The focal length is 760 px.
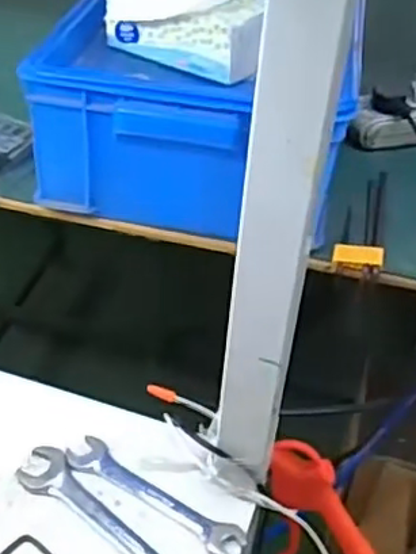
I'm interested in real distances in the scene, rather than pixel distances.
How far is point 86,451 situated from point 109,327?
1013 mm

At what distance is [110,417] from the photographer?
653mm

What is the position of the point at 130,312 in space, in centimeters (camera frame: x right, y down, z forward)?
(-16.7, 7.6, 161.8)

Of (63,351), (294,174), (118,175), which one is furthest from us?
(63,351)

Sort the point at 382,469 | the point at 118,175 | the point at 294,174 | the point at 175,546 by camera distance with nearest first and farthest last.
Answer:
the point at 294,174
the point at 175,546
the point at 118,175
the point at 382,469

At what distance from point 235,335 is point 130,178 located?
0.588 ft

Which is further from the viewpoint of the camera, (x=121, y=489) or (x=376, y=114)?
(x=376, y=114)

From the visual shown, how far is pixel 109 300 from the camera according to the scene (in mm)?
1627

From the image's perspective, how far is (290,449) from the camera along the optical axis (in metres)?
0.639

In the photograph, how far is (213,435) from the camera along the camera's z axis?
0.591m

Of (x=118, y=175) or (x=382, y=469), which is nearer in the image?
(x=118, y=175)

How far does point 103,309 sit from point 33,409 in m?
0.976

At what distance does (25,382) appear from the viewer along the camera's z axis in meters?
0.692

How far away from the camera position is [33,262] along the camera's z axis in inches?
64.09

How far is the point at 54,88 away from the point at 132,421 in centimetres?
28.6

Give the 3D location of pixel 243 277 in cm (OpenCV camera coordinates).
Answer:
(2.2, 0.0, 47.4)

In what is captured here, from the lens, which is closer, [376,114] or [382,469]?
[376,114]

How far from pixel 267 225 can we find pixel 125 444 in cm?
27.4

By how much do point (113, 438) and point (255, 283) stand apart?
0.775 feet

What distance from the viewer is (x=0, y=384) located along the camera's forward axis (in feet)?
2.257

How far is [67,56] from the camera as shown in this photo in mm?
635

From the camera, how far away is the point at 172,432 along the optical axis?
64.4 centimetres

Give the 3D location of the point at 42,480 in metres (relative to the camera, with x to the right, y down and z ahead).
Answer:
(-0.131, 0.162, 0.591)
